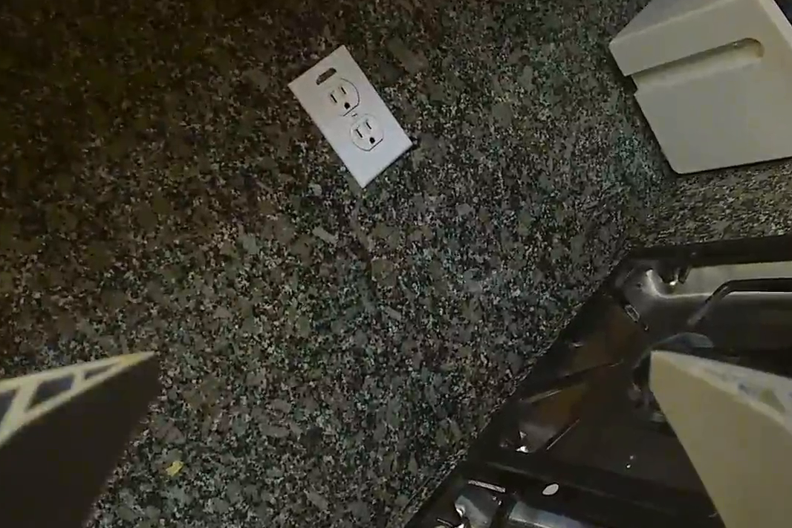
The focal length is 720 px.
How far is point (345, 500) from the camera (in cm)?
59.7
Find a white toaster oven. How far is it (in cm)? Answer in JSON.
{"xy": [748, 61], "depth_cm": 69.0}
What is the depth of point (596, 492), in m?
0.47
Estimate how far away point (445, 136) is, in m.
0.70
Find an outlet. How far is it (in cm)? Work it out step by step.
Position in the image: (339, 96)
Edge pixels: (315, 64), (387, 166)
Size in the image = sqrt((387 - 315)^2 + (166 - 64)^2) = 125 px
Actual size ≈ 11.2 cm
Distance = focal length * actual size / size in the image = 720 * 11.2 / 125 = 64.5 cm
